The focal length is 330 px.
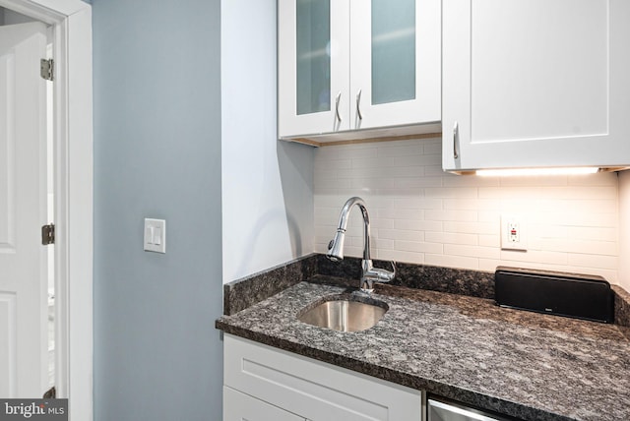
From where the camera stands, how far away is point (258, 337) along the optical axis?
1007 mm

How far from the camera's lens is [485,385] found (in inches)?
28.4

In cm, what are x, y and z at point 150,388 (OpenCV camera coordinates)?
(-65, 70, 130)

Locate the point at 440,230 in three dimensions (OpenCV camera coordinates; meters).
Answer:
(0.53, 0.09, 1.39)

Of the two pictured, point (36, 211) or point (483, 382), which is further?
point (36, 211)

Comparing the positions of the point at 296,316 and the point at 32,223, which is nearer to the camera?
the point at 296,316

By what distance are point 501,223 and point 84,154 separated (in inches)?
68.1

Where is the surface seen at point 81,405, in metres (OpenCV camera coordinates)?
(-0.99, 0.83, 1.39)

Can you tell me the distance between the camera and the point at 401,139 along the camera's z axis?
1446 mm

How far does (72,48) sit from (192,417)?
1.52 metres

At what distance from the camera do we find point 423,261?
1.43 metres

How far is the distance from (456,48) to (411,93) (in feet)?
0.58

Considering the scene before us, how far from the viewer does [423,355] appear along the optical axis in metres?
0.85

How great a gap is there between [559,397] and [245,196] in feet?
3.39

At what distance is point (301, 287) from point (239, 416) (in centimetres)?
54

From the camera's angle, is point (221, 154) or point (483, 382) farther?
point (221, 154)

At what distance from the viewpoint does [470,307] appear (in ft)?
3.95

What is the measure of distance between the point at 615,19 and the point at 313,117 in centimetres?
89

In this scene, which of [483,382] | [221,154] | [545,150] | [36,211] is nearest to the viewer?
[483,382]

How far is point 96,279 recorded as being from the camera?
144 centimetres

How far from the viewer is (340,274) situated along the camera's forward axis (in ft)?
5.24

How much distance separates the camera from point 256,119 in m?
1.26

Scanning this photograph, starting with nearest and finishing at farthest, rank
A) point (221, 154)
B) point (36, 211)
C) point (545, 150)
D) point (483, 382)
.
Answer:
point (483, 382), point (545, 150), point (221, 154), point (36, 211)
